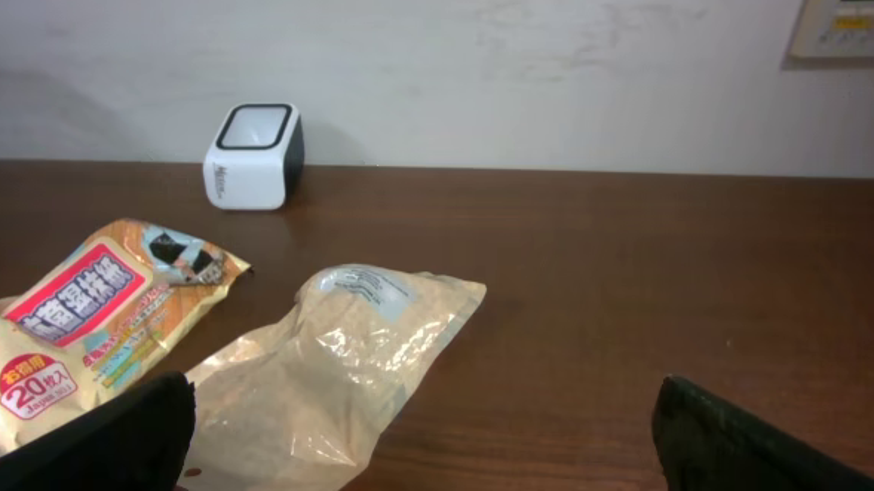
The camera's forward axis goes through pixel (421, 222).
How far and in which direction is the white packet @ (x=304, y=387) from the gripper's fingertips? Give it as x, y, z in centimeters using camera axes x right, y down, z forward.
(-7.0, 6.4, 19.2)
